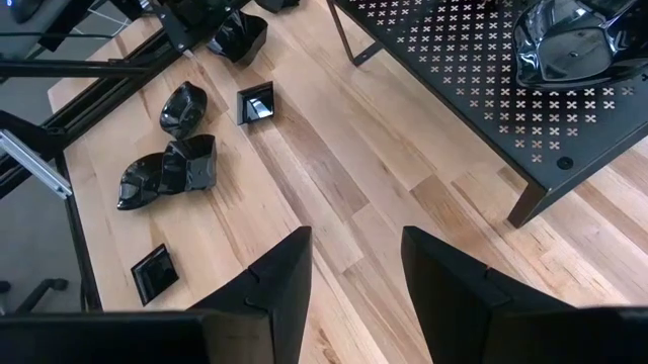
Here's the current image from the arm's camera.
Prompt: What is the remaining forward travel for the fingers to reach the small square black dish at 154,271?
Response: roughly 28.7 cm

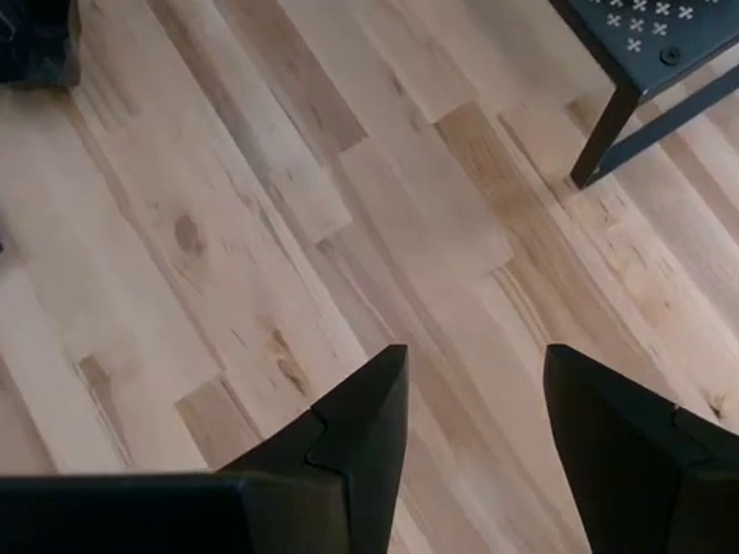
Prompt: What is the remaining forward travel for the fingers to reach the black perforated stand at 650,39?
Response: roughly 16.9 cm

